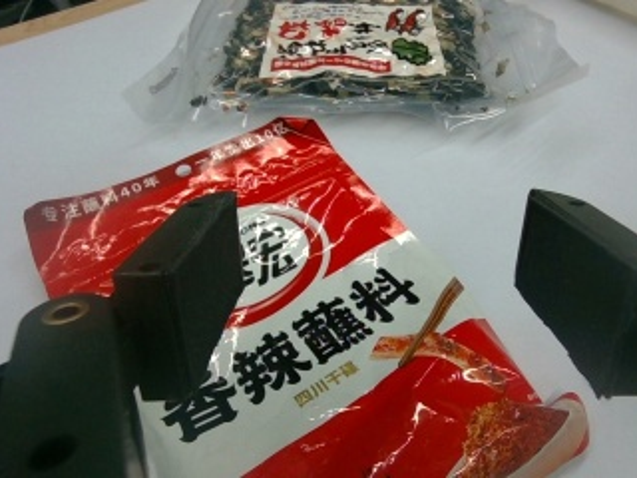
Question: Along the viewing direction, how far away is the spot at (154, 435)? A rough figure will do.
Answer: 6 in

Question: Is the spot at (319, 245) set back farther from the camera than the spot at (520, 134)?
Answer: No

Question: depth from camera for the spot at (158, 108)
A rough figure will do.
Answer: 11 in

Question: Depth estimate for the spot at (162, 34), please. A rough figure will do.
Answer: 14 in

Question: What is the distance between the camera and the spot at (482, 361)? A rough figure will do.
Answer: 6 in

